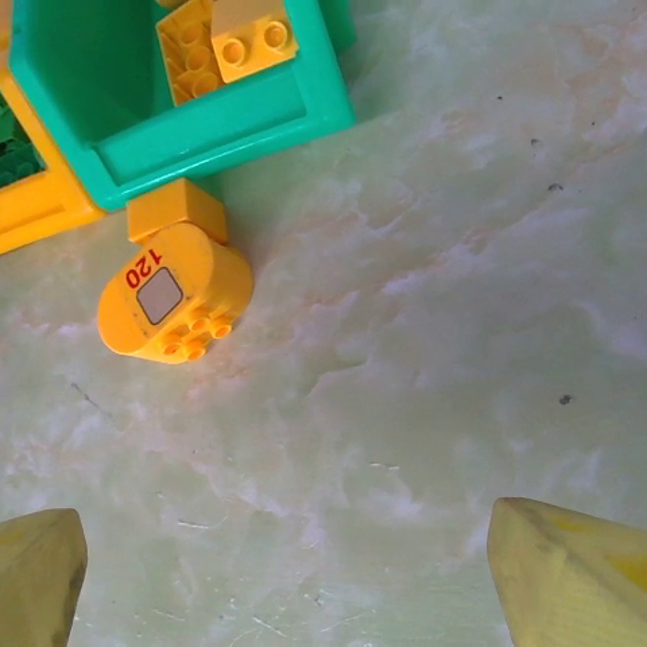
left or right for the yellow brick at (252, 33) left
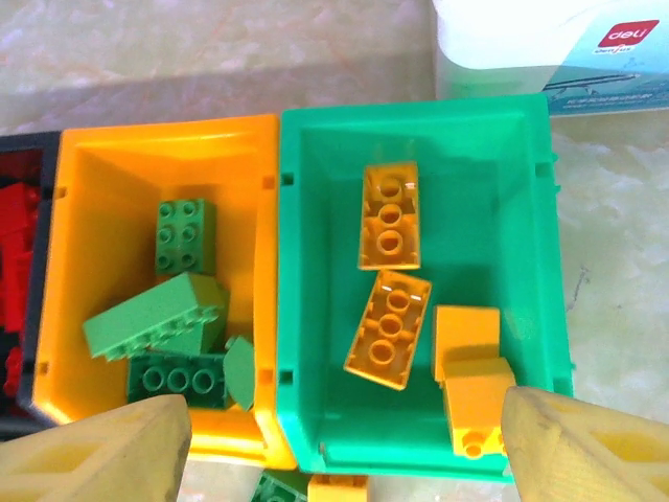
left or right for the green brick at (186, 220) left
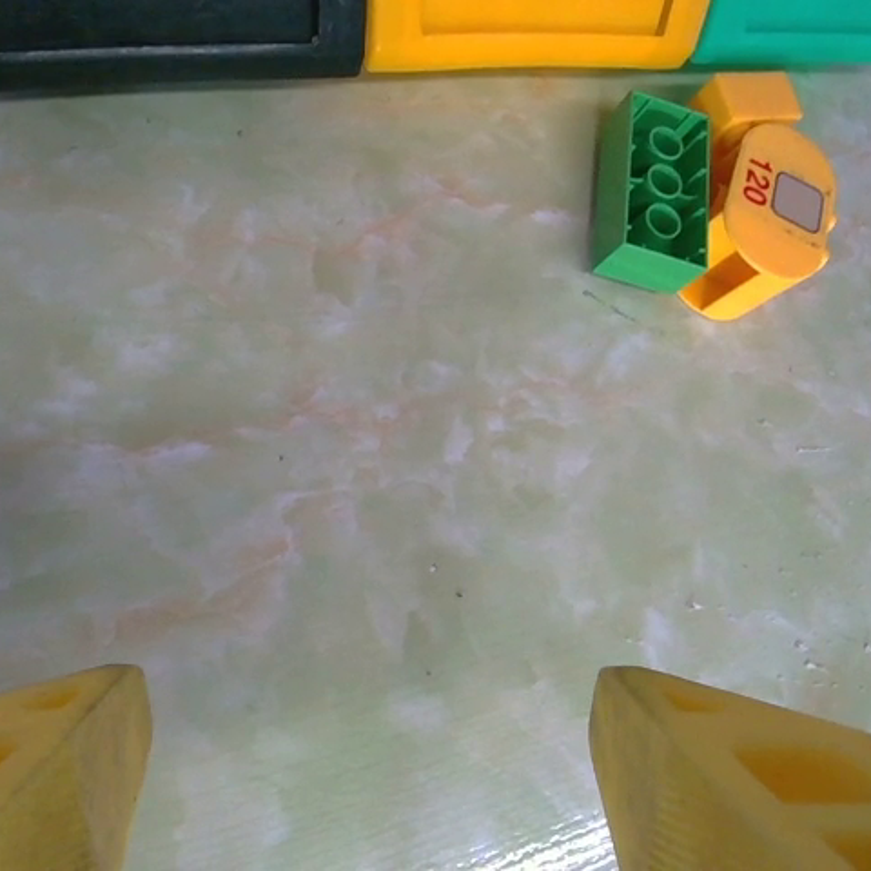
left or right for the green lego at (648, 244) right
